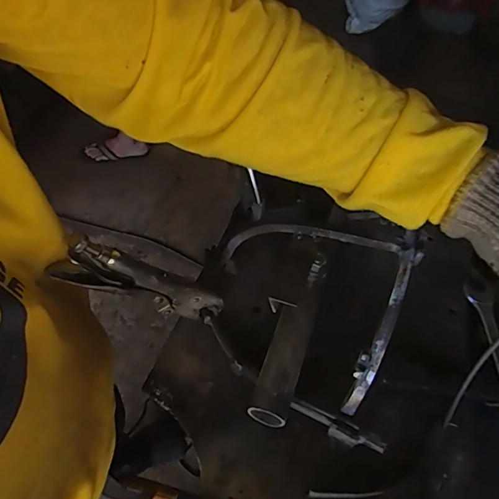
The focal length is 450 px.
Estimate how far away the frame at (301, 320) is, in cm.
40.7
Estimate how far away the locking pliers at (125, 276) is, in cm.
36.8
